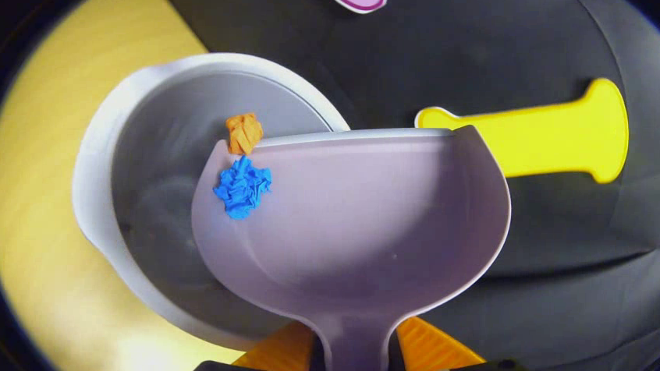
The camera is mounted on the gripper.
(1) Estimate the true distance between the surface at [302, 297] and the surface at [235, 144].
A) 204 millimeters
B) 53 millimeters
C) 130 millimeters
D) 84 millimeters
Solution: C
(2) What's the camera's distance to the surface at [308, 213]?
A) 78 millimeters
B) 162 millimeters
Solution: B
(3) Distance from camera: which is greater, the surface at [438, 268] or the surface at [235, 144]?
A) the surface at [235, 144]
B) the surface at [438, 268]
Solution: A
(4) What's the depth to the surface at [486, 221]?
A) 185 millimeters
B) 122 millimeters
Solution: B
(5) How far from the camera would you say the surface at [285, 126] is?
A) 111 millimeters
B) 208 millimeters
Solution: B
